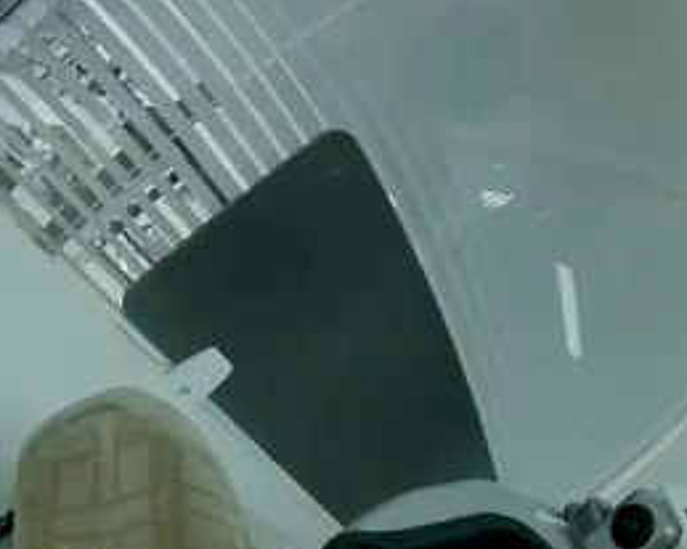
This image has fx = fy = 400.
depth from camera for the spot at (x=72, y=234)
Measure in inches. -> 12 inches.
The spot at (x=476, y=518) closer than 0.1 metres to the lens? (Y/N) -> N.
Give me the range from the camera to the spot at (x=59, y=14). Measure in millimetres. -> 245 millimetres.
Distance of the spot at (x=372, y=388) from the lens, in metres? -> 0.44 metres.
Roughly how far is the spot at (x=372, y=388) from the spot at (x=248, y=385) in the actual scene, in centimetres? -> 14 centimetres.
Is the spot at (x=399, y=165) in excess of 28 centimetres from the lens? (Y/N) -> Y.
